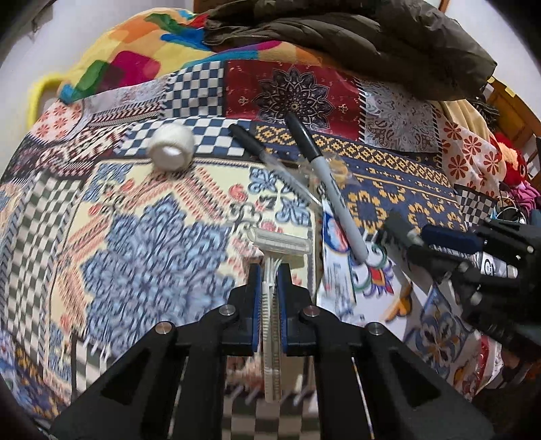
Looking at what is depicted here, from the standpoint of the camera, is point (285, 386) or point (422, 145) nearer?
point (285, 386)

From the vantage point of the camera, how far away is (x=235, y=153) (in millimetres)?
179

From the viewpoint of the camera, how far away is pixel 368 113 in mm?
250

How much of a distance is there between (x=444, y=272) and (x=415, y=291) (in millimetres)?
45

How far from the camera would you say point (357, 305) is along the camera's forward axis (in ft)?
0.413

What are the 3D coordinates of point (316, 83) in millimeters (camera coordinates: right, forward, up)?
(66, 249, 194)

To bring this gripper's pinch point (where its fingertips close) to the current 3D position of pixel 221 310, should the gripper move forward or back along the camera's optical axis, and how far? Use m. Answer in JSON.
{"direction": "back", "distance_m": 0.052}

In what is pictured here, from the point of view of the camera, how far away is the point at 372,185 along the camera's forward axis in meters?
0.181

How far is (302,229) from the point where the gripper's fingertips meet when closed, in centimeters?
4.0

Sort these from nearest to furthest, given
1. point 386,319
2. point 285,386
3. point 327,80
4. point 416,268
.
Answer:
point 285,386
point 386,319
point 416,268
point 327,80

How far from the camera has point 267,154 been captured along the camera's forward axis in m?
0.175

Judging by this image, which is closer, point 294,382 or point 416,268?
point 294,382

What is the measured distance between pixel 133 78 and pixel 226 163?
13.33 inches

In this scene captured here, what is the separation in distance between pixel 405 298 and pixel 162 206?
0.205 meters

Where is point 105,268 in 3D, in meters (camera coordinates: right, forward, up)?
(-0.124, 0.116, -0.038)

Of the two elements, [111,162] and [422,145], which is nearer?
[111,162]

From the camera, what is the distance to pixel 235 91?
255 mm

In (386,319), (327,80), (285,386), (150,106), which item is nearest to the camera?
(285,386)

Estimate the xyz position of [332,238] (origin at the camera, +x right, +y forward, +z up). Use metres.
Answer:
(0.042, 0.137, -0.014)

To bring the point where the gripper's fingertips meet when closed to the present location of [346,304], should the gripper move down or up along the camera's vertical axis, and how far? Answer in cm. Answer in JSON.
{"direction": "down", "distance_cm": 2.2}

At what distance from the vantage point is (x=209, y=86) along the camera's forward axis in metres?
0.248

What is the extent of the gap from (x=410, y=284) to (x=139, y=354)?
0.599 feet

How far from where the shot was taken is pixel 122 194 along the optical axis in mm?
148

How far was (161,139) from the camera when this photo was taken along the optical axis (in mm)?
133

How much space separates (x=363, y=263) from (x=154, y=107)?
1.174ft

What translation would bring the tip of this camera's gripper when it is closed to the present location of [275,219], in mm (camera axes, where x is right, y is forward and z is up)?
(3, 20, 34)

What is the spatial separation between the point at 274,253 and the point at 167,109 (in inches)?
11.26
